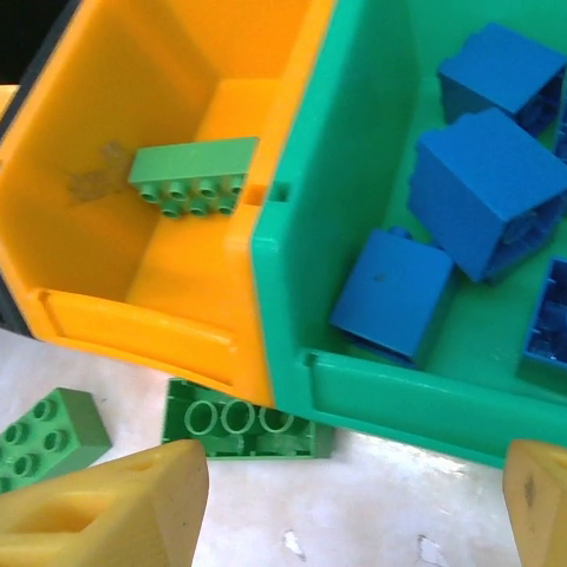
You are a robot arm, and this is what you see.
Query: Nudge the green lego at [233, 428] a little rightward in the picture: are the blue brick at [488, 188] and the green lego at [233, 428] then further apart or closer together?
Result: Closer together
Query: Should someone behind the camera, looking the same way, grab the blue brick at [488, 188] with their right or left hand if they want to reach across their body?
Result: Left
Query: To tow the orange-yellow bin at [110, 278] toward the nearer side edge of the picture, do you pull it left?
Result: Yes
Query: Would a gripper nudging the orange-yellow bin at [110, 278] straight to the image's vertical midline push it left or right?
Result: Right
